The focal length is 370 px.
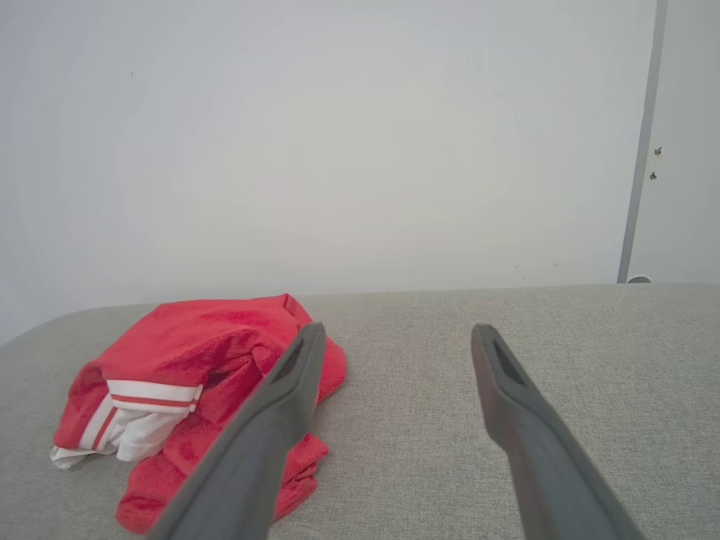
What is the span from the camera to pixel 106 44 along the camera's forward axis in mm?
623

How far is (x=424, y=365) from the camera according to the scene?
1.096 ft

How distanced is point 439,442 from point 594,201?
0.471 metres

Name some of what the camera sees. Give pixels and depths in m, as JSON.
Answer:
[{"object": "garment", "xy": [192, 382], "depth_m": 0.258}]

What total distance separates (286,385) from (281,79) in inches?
23.50

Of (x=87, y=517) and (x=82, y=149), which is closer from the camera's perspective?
(x=87, y=517)

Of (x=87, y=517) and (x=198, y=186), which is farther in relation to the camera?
(x=198, y=186)

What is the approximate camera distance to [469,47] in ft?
1.639

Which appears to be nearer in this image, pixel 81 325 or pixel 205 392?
pixel 205 392

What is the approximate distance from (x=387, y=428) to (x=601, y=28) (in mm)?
555

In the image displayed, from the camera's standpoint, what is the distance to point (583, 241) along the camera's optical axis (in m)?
0.568

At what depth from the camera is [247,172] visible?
655mm

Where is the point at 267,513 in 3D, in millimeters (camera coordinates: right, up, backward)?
(-17, -45, -71)

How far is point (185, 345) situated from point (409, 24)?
0.497 meters

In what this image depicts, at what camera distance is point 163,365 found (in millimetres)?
254

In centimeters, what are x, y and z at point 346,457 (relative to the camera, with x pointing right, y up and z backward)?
(-0.9, -13.3, -26.6)

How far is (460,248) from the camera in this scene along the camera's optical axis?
621 mm

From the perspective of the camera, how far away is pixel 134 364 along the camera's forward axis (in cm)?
26.5
